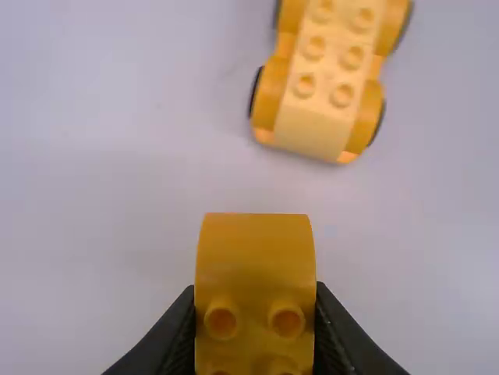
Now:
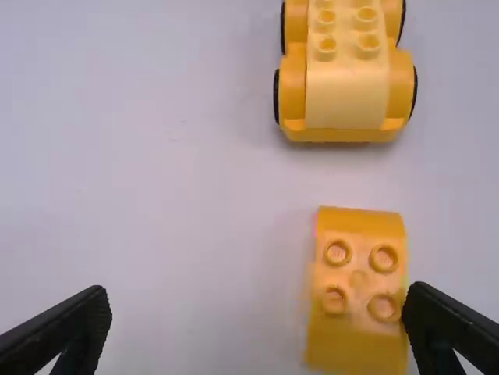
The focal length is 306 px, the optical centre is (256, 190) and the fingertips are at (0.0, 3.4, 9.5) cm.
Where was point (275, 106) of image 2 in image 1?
[250, 104]
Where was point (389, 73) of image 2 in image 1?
[354, 120]
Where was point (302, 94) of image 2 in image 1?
[274, 109]
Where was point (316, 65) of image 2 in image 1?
[291, 98]
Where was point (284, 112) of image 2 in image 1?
[256, 118]
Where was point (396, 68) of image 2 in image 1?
[364, 109]
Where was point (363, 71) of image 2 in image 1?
[332, 118]
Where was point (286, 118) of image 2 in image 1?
[255, 126]
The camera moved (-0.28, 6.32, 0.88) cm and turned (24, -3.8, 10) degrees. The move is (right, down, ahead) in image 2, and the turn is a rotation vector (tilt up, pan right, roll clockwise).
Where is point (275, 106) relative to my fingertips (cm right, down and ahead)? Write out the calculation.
Match in image 1: (250, 104)
Lens distortion: small
Without the rotation = (250, 104) rotated by (-24, 3.8, -10) degrees = (267, 235)
Parallax in y = 235 - 106 = 129 px
Pixels from centre = 235 - 190 = 45 px
Depth = (focal length * move down - pixels from centre * move ahead) / parallax = (306 * 6.32 - 45 * 0.88) / 129 = (1933.92 - 39.6) / 129 = 1894.32 / 129 = 14.7 cm
Right of the camera = (x - centre x) * depth / focal length = (275 - 256) * 14.7 / 306 = 0.9 cm
Down from the camera = (y - centre y) * depth / focal length = (106 - 190) * 14.7 / 306 = -4.0 cm
From the fingertips = (right, down, depth) - fingertips = (0.9, -4.0, 14.7) - (0.0, 3.4, 9.5) = (0.9, -7.4, 5.2) cm
Between the fingers? no
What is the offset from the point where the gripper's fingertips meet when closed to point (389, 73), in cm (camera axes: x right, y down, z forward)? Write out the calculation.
Match in image 1: (354, 120)
Lens distortion: small
Without the rotation = (354, 120) rotated by (-24, 3.8, -10) degrees = (372, 231)
Parallax in y = 231 - 73 = 158 px
Pixels from centre = 231 - 190 = 41 px
Depth = (focal length * move down - pixels from centre * move ahead) / parallax = (306 * 6.32 - 41 * 0.88) / 158 = (1933.92 - 36.08) / 158 = 1897.84 / 158 = 12.0 cm
Right of the camera = (x - centre x) * depth / focal length = (389 - 256) * 12.0 / 306 = 5.2 cm
Down from the camera = (y - centre y) * depth / focal length = (73 - 190) * 12.0 / 306 = -4.6 cm
From the fingertips = (right, down, depth) - fingertips = (5.2, -4.6, 12.0) - (0.0, 3.4, 9.5) = (5.2, -8.0, 2.5) cm
Between the fingers? no
